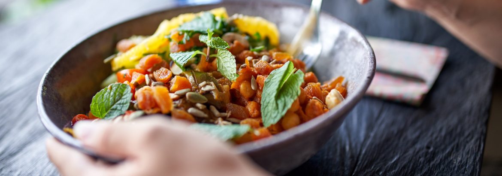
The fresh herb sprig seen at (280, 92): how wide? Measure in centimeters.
Roughly 2.2 cm.

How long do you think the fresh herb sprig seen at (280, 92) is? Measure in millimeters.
Roughly 45 mm.

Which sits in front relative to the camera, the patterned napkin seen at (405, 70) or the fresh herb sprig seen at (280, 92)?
The fresh herb sprig.

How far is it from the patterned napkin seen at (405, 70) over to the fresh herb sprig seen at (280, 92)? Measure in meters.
Roughly 0.200 m.

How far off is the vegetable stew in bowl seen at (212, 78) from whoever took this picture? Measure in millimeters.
Roughly 365 mm.

